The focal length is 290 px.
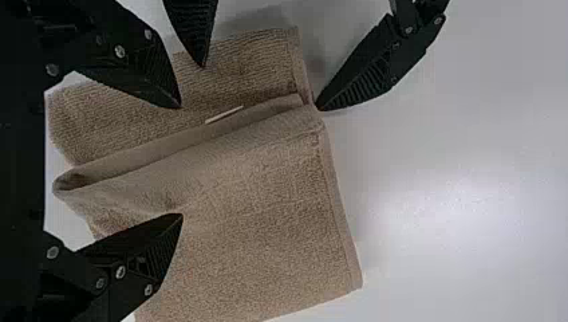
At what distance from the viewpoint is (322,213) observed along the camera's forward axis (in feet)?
0.796

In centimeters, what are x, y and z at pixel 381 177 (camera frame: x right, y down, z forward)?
(8.4, 1.6, 26.4)

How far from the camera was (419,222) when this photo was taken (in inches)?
11.19

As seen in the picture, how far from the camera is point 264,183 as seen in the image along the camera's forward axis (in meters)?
0.229

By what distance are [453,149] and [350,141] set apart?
97 mm

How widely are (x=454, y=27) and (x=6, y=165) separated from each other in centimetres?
27.4

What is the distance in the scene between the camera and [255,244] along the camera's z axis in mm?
248

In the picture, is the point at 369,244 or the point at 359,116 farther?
the point at 369,244

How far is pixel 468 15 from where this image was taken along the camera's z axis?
22.1 centimetres

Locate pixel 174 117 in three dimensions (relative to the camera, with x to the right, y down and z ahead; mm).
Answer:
(-87, -33, 223)

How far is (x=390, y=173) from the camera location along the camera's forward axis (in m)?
0.263

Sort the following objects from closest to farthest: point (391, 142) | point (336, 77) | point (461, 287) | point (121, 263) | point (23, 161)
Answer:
point (23, 161)
point (121, 263)
point (336, 77)
point (391, 142)
point (461, 287)

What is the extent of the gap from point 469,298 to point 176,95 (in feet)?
1.211

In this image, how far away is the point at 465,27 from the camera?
0.734 feet

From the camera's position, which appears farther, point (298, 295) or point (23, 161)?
point (298, 295)

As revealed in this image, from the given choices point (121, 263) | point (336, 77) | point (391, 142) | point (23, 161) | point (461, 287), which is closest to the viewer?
point (23, 161)

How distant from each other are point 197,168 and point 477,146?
0.799 ft

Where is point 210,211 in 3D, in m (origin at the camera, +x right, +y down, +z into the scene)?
(-0.062, 0.041, 0.234)

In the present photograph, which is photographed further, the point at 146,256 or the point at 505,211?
the point at 505,211

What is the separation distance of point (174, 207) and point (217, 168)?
0.048m

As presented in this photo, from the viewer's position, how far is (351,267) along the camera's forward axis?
253mm

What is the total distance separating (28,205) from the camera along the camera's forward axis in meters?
0.092

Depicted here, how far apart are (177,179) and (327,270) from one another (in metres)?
0.146
